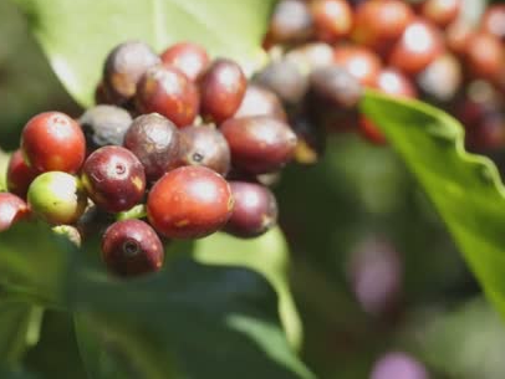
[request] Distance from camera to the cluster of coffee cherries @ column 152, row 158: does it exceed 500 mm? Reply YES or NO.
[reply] NO
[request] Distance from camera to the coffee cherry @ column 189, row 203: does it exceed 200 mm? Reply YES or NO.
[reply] YES
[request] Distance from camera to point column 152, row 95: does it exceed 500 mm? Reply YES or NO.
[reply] NO
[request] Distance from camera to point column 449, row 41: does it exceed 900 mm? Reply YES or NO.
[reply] NO
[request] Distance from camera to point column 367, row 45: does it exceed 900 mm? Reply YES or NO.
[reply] NO
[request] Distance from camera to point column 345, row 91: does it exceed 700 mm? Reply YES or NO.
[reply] NO
